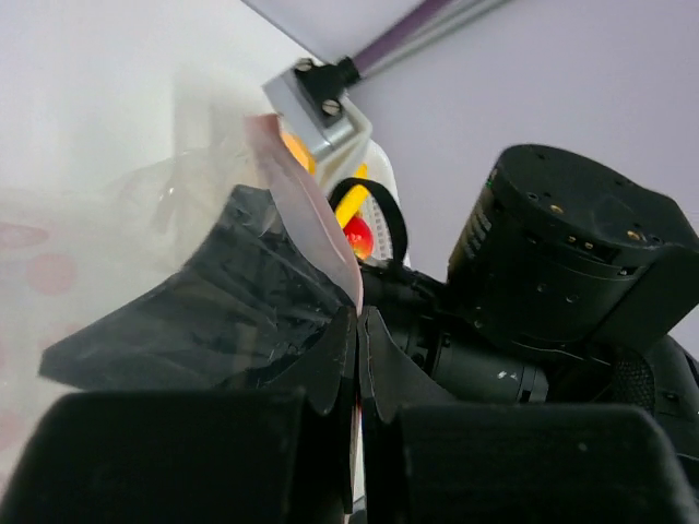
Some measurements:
[request] How far is the spot at (x=435, y=187) to the spot at (x=597, y=272)? I need it in centimetres. Just the number.
[reply] 65.7
[request] How far is the spot at (x=629, y=481) to the spot at (x=601, y=40)? I need it in centimetres. Just the number.
[reply] 77.0
[request] How far is the spot at (x=142, y=35) to the spot at (x=406, y=119)? I need it in centimetres. Just the number.
[reply] 47.7
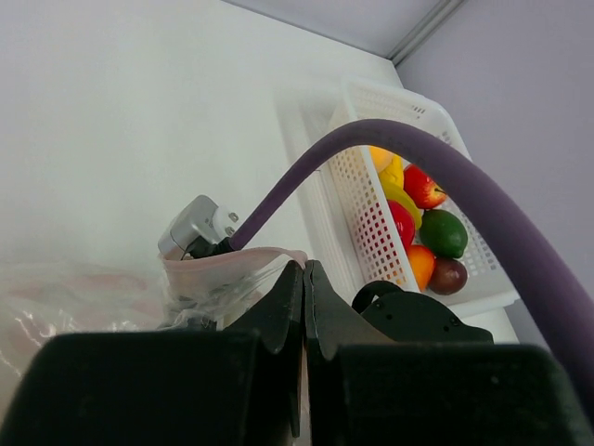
[request] How far is the spot at (x=408, y=23) to the spot at (x=229, y=245)? I need it in centimetres. Just the number.
[reply] 80.2
[request] How far is the spot at (x=413, y=191) to the spot at (x=22, y=173)? I need it in centimetres. Just the number.
[reply] 49.7
[request] How far is the spot at (x=380, y=363) to the spot at (x=17, y=363)? I need it in centimetres. Just the number.
[reply] 33.4
